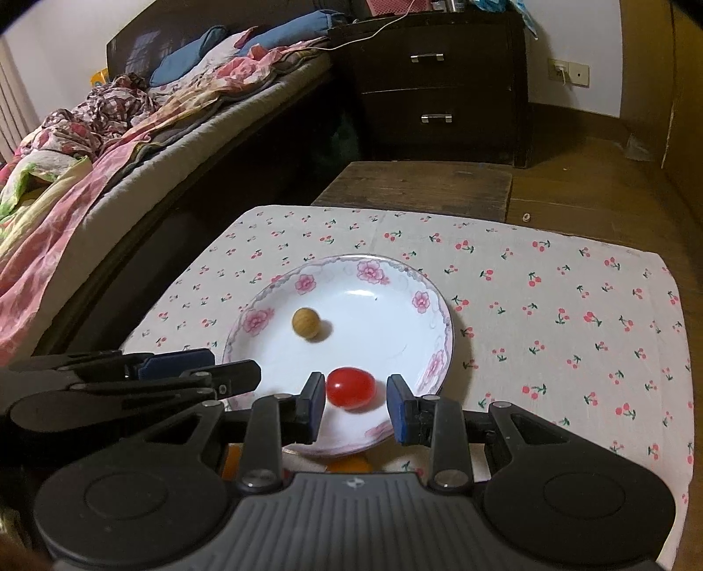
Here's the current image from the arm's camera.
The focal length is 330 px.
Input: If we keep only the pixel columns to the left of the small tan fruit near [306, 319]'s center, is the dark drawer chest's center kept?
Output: no
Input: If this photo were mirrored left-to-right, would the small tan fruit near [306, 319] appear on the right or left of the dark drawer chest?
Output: right
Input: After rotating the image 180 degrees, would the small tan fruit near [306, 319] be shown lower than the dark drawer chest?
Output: no
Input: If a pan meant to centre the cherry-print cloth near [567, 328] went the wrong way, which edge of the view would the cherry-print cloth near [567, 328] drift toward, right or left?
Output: right
